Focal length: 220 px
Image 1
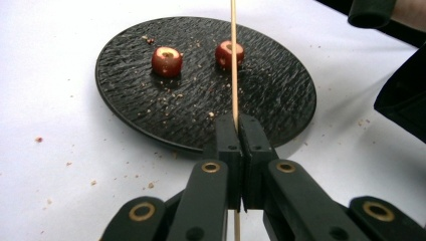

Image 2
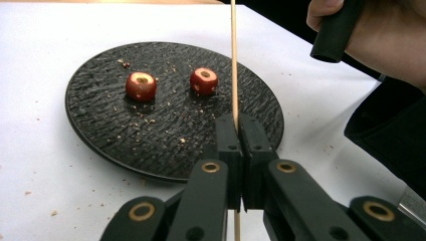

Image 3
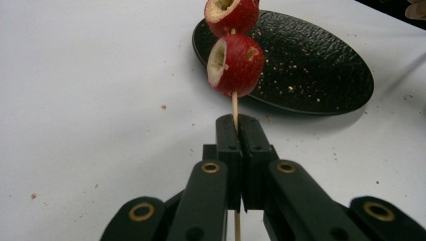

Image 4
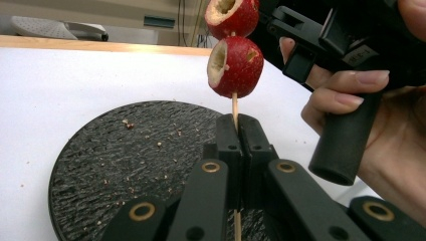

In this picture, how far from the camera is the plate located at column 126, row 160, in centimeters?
20.2 cm from the camera.
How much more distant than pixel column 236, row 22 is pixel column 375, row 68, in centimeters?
Pixel column 375, row 68 is farther by 2.9 cm.
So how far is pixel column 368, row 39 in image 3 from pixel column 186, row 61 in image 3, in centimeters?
Around 32.5 cm, point to point.
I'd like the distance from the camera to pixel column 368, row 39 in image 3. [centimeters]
Close to 36.7 cm.
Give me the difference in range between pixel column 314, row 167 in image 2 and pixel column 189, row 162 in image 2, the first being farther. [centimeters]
Around 4.9 cm, I think.
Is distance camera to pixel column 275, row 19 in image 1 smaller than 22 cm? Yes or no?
no
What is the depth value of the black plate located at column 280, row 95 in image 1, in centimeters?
Approximately 21.6 cm.
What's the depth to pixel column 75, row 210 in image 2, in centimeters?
Looks like 14.0 cm.
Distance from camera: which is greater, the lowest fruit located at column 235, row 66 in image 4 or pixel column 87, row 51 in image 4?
The farther one is pixel column 87, row 51 in image 4.
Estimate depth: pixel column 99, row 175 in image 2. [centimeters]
Depth: 16.1 cm.
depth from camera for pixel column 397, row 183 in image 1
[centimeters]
Roughly 18.1 cm.
